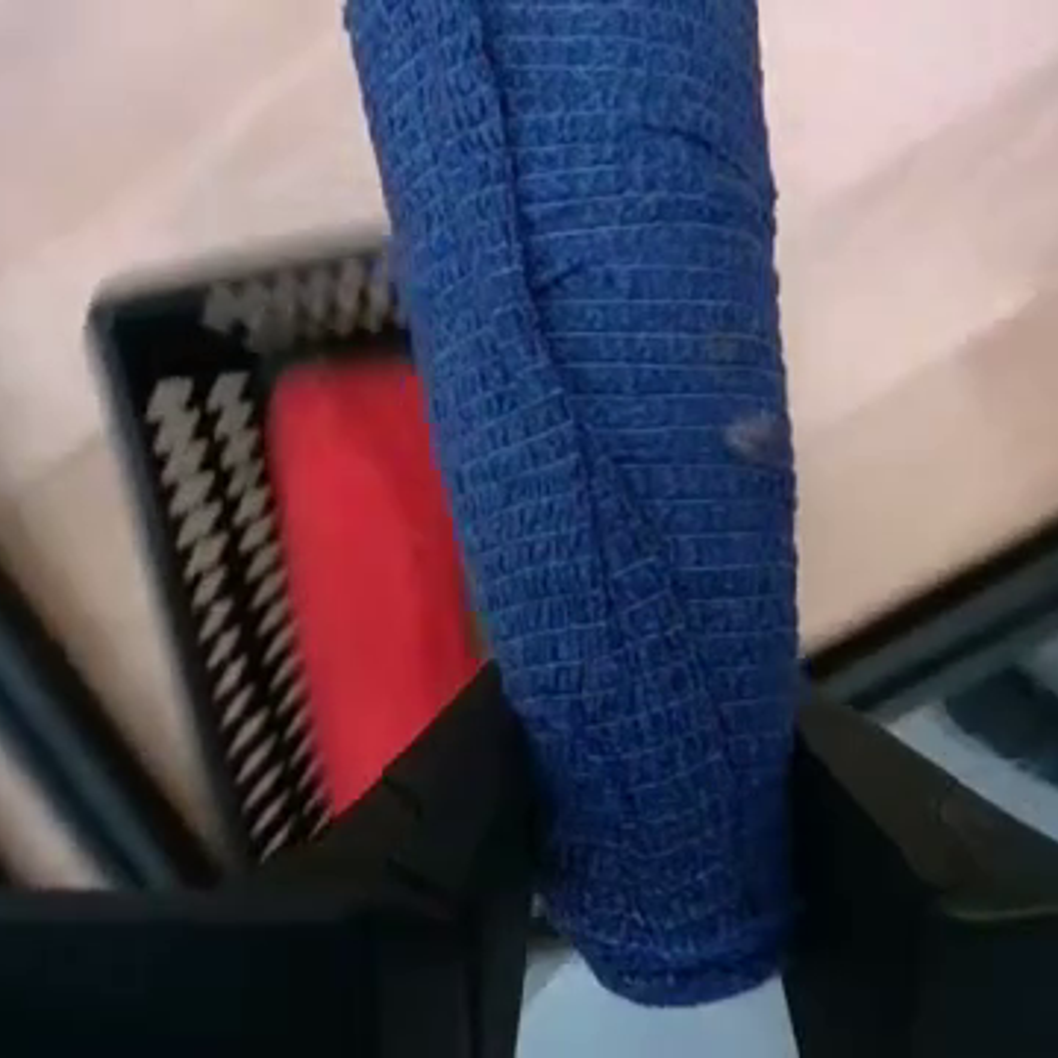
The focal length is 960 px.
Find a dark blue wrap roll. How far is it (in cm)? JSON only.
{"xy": [565, 113], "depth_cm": 7.9}
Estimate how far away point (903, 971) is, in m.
0.061
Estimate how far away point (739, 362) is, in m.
0.084
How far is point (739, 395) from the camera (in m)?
0.084
